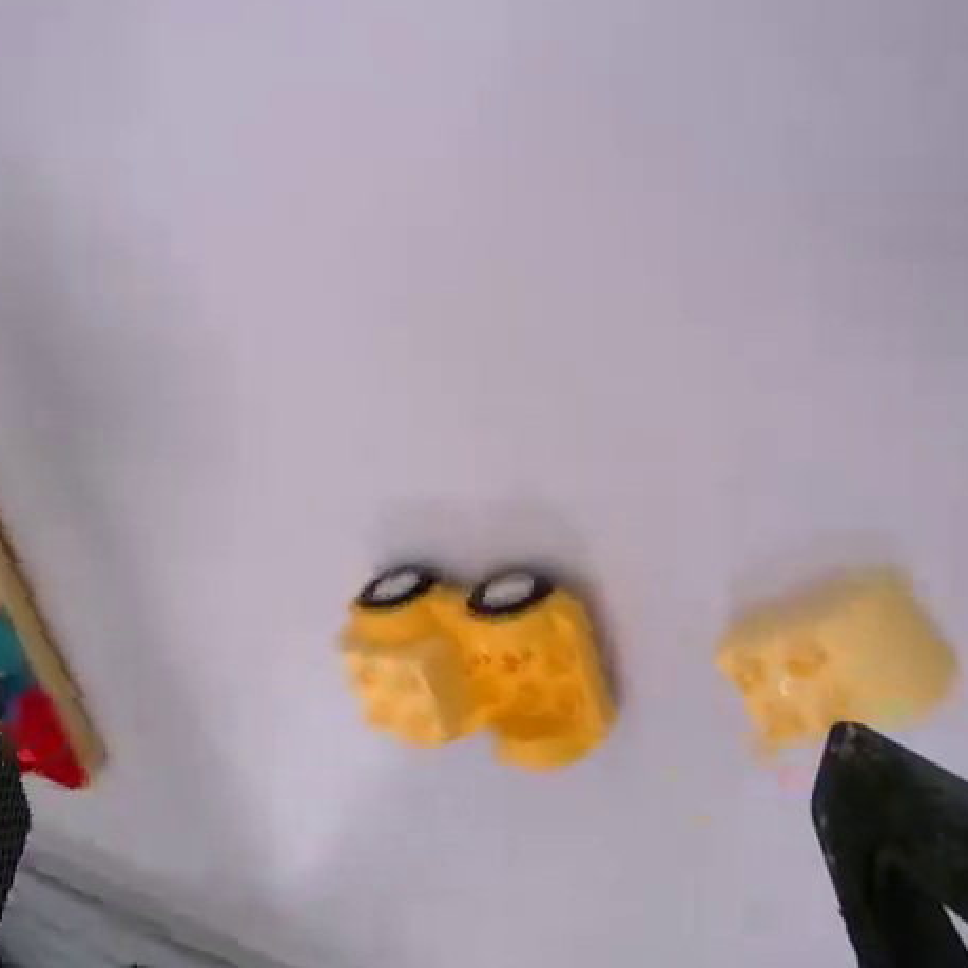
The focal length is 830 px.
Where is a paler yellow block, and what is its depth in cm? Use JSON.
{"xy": [850, 650], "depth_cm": 20.1}
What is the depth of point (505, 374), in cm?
25.0
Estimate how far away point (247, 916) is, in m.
0.52
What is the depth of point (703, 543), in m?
0.23
